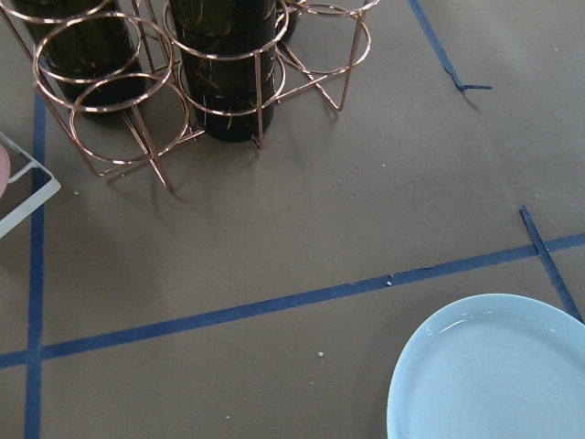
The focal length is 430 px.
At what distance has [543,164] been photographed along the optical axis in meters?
0.39

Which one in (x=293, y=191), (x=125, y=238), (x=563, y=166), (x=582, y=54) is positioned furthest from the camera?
(x=582, y=54)

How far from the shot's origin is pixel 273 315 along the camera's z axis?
315 millimetres

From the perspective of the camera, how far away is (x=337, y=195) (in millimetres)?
362

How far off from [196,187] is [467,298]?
0.750 feet

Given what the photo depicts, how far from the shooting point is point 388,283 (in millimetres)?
331

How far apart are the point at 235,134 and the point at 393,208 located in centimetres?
14.9

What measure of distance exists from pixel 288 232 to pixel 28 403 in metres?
0.21

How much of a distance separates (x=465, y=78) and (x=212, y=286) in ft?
1.06

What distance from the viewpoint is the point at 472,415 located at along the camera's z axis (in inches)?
11.40

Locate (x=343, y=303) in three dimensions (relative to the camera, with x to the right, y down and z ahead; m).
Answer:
(0.038, 0.062, 0.322)

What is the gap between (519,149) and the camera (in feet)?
1.30

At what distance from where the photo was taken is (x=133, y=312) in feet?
1.01

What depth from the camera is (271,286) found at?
12.77 inches

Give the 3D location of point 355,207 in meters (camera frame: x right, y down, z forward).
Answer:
(0.052, -0.013, 0.358)

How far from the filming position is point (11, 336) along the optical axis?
29.7cm

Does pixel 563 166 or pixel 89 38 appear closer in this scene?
pixel 89 38

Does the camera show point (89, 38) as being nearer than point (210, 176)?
Yes

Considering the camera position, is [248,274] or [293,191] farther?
[293,191]

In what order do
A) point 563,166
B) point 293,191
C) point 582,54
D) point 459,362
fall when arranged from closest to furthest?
point 459,362
point 293,191
point 563,166
point 582,54

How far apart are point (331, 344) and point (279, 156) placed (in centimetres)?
16.5

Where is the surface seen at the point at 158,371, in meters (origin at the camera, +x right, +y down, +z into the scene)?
(-0.093, 0.103, 0.293)

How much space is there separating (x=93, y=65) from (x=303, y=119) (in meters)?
0.18
